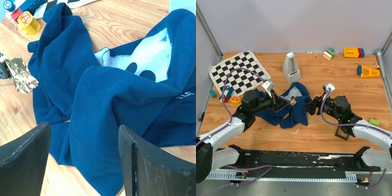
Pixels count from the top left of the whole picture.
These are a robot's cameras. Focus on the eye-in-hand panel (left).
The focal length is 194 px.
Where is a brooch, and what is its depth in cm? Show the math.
Location: (20, 75)
Opposite edges: (5, 54), (30, 91)
Span in pixels = √((30 − 5)² + (91 − 54)²) = 45 px
Real span ≈ 3.8 cm
Distance = focal length × real span / span in pixels = 194 × 3.8 / 45 = 16.4 cm
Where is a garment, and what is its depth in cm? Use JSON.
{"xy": [119, 91], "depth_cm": 17.8}
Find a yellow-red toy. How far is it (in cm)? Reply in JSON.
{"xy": [28, 23], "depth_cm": 47.4}
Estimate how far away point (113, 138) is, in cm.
20.7
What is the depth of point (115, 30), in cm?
38.1
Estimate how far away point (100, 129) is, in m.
0.194
